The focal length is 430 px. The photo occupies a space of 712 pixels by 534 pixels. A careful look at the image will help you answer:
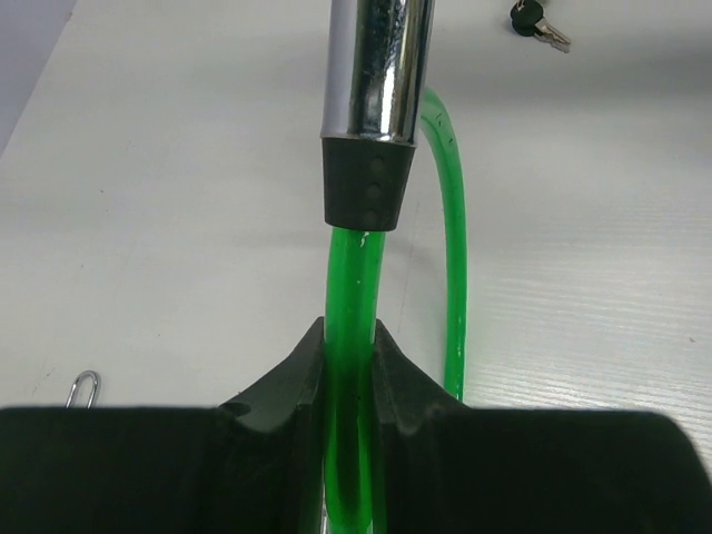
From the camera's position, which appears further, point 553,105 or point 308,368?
point 553,105

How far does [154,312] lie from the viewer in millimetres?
346

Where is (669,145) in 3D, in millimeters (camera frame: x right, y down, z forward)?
(210, -87, 289)

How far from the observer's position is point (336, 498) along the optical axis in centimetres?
10.8

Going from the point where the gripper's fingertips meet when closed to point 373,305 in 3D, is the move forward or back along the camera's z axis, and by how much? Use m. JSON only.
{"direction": "back", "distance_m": 0.048}

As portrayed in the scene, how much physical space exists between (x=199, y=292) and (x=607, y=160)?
0.32 metres

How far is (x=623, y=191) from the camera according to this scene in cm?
28.6

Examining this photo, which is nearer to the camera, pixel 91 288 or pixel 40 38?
pixel 91 288

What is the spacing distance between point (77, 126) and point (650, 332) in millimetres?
541

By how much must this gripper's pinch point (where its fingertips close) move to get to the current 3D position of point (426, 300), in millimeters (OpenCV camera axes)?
(50, 0, 145)

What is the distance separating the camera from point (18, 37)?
1.539 ft

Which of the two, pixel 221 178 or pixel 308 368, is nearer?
pixel 308 368

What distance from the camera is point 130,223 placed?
1.258 feet

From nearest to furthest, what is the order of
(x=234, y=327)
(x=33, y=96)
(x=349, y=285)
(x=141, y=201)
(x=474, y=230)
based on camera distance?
1. (x=349, y=285)
2. (x=474, y=230)
3. (x=234, y=327)
4. (x=141, y=201)
5. (x=33, y=96)

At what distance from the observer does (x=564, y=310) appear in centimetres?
27.0

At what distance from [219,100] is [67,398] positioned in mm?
290

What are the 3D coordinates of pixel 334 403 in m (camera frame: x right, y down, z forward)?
(-0.006, 0.031, 0.103)

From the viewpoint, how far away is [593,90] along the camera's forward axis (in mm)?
316

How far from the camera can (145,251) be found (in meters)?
0.37

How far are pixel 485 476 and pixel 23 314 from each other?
463 millimetres

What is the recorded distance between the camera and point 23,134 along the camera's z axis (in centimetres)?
46.4

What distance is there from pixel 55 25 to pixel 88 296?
0.37 metres

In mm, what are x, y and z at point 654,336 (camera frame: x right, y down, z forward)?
(175, 37, 253)

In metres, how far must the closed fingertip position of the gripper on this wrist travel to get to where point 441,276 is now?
0.16

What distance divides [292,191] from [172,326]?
0.465ft

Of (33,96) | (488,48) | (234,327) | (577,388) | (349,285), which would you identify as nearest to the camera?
(349,285)

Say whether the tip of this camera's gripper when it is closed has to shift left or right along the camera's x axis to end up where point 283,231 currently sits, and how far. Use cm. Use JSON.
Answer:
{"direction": "left", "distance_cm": 5.6}
